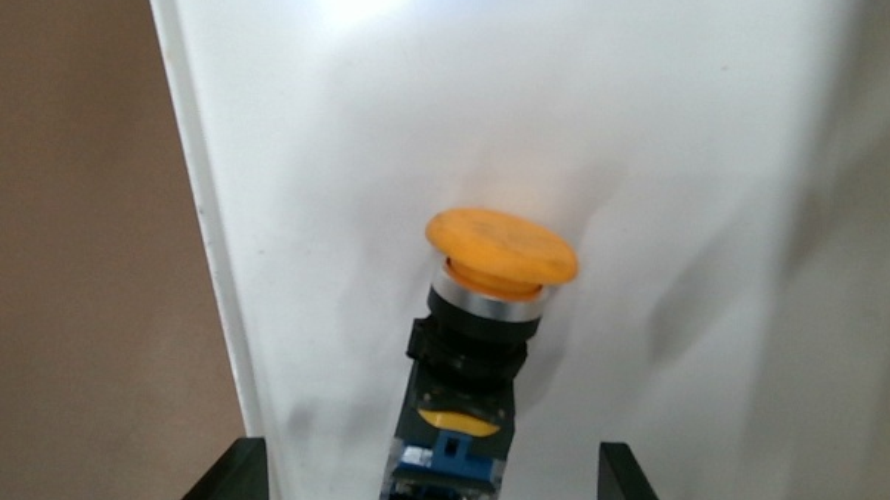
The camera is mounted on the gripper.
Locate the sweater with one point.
not in view
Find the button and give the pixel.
(473, 351)
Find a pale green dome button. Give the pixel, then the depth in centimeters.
not in this picture
